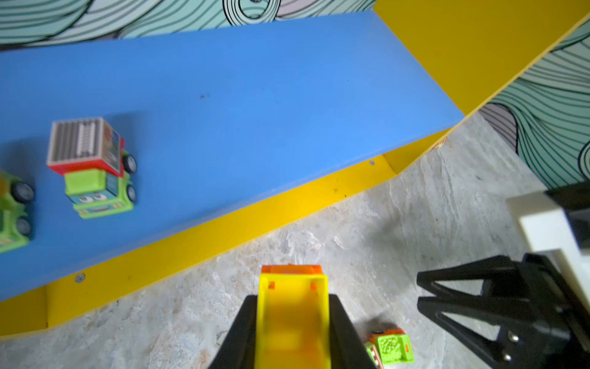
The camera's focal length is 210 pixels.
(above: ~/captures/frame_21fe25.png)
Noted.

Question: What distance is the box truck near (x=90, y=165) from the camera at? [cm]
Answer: 12.4 cm.

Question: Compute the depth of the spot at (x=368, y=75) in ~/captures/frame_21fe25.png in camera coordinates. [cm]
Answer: 24.2 cm.

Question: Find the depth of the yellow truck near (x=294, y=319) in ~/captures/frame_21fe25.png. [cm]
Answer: 7.6 cm.

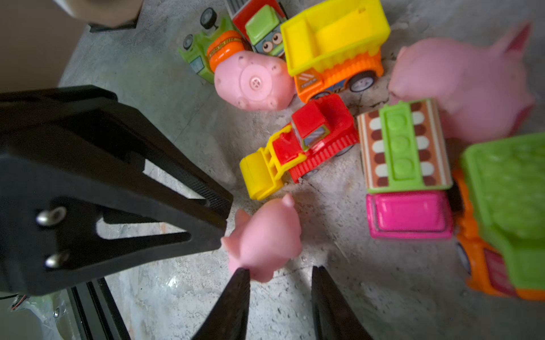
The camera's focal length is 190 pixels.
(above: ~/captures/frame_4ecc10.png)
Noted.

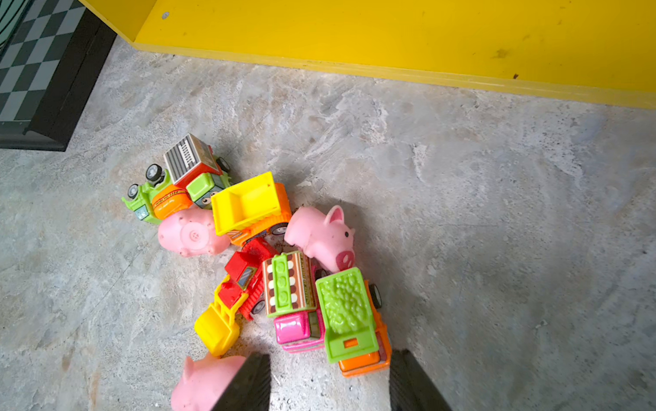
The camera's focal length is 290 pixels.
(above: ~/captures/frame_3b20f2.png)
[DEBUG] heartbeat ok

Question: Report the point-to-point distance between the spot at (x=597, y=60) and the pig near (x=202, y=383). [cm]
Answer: 26.4 cm.

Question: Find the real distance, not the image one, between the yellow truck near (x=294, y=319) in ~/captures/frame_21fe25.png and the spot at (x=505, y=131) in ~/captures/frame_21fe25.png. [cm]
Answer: 67.7 cm.

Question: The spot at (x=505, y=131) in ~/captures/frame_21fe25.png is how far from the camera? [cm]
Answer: 48.9 cm.

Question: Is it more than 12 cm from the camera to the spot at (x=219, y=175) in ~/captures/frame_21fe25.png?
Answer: Yep.

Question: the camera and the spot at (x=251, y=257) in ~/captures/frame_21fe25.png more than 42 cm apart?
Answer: Nope.

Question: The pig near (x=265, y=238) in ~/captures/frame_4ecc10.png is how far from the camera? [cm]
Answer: 9.4 cm.

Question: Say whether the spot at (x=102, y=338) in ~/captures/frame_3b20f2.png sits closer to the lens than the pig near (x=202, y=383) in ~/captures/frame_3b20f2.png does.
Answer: Nope.

